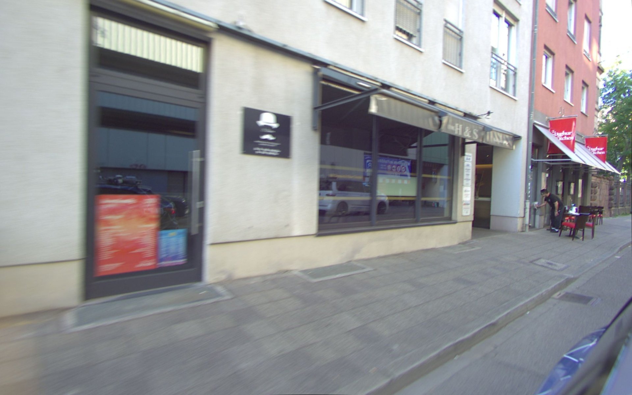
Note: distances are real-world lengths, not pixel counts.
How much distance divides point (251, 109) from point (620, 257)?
31.4 feet

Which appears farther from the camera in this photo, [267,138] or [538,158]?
[538,158]

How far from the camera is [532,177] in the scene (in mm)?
10836

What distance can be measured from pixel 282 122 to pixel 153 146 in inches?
68.6

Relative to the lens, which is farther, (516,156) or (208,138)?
(516,156)

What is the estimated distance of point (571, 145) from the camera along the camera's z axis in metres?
11.5

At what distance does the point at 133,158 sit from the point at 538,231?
12.3m

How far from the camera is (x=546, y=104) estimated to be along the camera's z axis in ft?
38.8

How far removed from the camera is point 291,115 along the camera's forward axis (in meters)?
4.76

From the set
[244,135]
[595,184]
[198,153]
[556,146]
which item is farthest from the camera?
[595,184]

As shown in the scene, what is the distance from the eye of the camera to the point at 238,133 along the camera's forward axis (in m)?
4.32

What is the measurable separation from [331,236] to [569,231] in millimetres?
10413

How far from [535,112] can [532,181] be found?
216 centimetres

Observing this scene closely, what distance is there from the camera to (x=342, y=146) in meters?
10.9

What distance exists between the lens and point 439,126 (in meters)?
5.17

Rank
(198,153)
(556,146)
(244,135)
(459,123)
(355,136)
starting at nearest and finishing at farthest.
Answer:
(198,153) < (244,135) < (459,123) < (355,136) < (556,146)

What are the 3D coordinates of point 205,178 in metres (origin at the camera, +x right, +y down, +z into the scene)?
(-1.36, -0.18, 4.17)

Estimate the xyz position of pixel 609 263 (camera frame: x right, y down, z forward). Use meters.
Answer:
(6.76, 1.53, 7.43)

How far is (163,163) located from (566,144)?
42.1 feet

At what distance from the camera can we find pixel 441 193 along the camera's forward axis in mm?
8686

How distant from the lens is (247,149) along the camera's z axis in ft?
14.3

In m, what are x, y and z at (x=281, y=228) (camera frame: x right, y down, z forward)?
(-0.44, 0.49, 4.80)

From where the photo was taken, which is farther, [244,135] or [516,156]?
[516,156]
